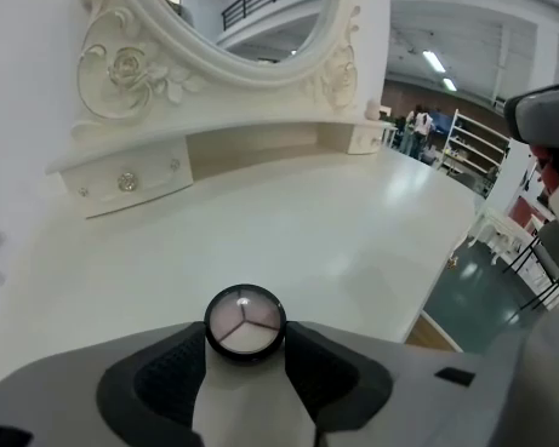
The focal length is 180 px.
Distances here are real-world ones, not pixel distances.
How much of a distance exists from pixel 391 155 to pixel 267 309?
61.9 centimetres

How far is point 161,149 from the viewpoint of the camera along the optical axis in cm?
19.5

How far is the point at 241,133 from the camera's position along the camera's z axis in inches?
14.59

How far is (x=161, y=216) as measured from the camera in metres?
0.20

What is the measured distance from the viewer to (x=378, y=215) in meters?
0.24

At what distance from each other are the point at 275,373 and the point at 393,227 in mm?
218

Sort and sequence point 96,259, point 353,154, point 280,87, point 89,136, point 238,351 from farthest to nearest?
point 353,154 → point 280,87 → point 89,136 → point 96,259 → point 238,351

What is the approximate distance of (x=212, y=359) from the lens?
98mm

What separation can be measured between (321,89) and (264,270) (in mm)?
495

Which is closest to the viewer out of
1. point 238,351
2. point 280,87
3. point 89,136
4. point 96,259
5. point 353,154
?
point 238,351

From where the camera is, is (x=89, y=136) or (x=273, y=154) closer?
(x=89, y=136)

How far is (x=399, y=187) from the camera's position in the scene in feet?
1.11

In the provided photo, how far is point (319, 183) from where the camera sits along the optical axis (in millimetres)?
301

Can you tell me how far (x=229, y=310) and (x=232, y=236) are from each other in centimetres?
9.8

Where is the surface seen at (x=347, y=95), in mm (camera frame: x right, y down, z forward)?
(209, -373, 477)

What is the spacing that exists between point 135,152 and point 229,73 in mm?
235

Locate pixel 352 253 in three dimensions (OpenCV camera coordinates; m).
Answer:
(0.074, 0.030, 0.182)

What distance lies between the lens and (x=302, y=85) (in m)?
0.39

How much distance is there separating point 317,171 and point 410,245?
206 millimetres

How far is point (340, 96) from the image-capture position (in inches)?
18.38

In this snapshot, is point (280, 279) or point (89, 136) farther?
point (89, 136)

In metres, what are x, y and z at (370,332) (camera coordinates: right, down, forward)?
(0.070, 0.078, 0.119)

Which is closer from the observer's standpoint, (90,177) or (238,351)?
(238,351)
